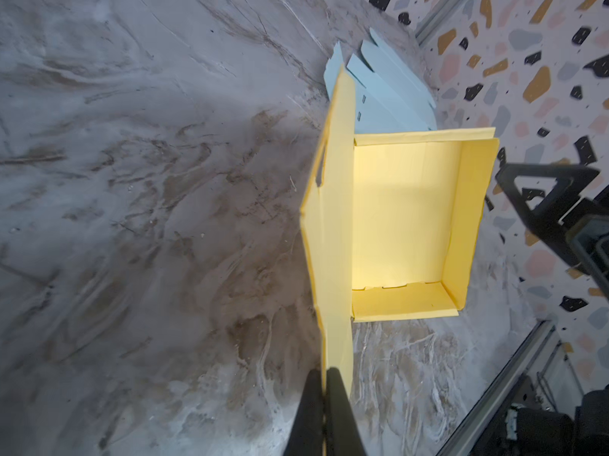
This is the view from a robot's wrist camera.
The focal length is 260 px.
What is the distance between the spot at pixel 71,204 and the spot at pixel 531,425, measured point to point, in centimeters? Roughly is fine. 53 centimeters
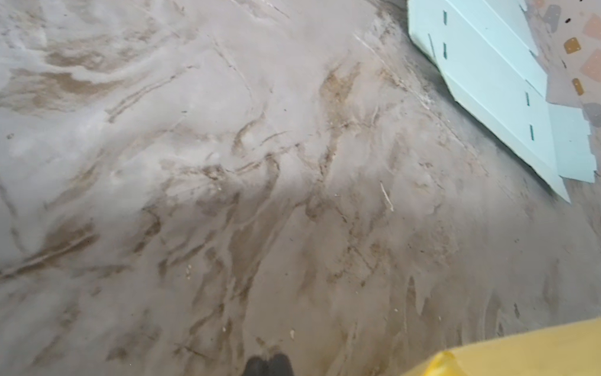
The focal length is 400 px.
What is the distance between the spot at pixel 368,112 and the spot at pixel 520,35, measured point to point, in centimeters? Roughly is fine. 35 centimeters
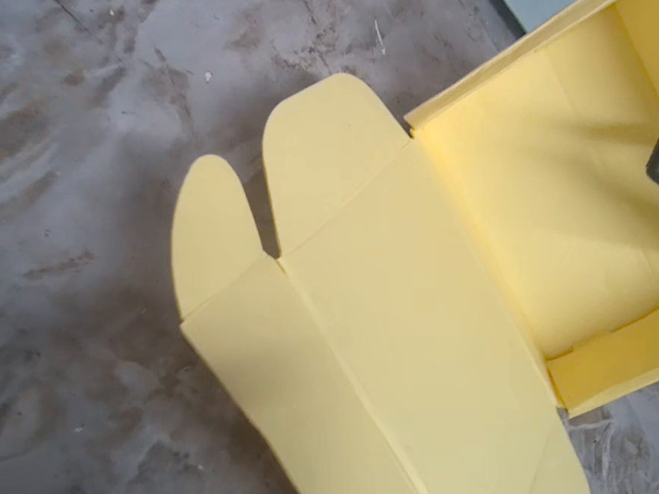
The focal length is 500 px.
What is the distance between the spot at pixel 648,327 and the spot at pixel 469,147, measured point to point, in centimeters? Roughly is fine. 12 centimeters
